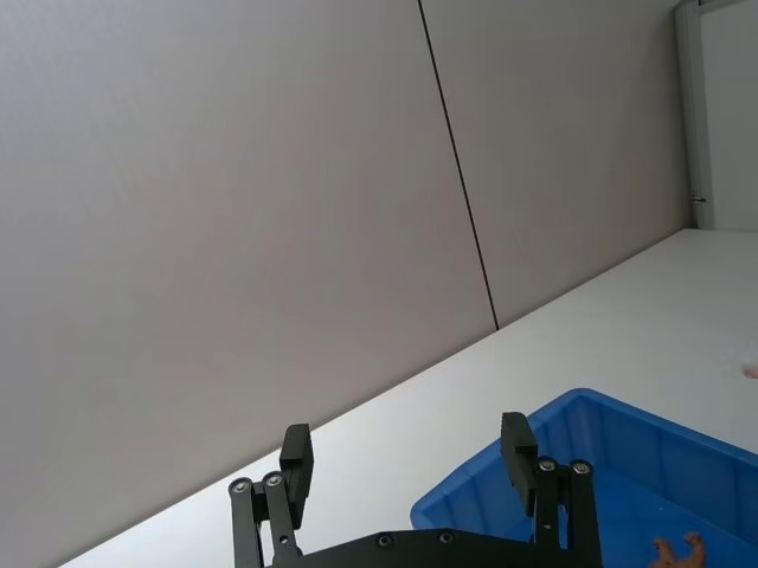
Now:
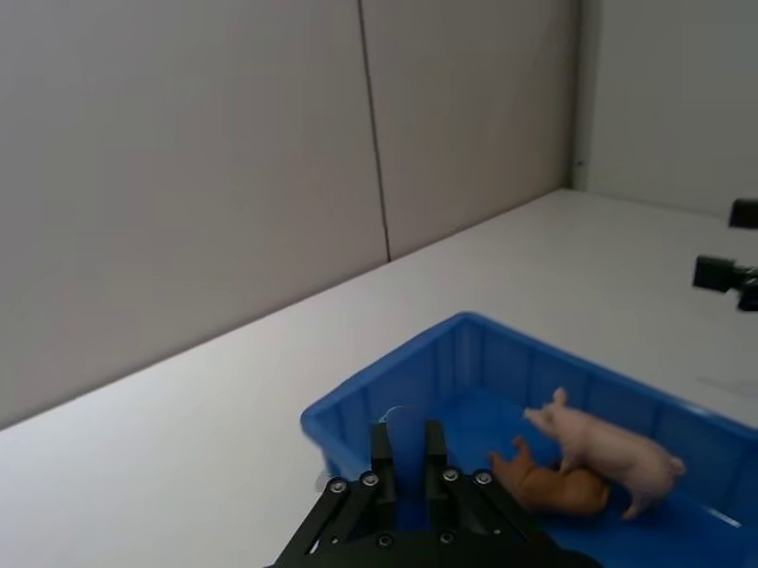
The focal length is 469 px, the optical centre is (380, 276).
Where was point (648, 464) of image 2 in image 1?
out of view
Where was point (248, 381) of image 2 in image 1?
[363, 465]
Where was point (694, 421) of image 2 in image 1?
out of view
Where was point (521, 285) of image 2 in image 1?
[646, 346]
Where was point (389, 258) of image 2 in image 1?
[496, 325]
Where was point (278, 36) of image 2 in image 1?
[367, 136]
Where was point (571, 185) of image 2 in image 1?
[695, 224]
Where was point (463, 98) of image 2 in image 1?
[556, 157]
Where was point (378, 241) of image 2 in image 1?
[484, 310]
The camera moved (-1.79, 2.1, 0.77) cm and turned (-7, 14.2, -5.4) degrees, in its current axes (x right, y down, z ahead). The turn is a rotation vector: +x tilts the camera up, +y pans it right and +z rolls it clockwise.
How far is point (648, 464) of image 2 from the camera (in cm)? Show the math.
Match in image 1: out of view, so can't triangulate
Depth by eye ≈ 26.5 cm
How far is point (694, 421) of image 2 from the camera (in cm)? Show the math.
Match in image 1: out of view, so can't triangulate
Depth by eye ≈ 27.4 cm
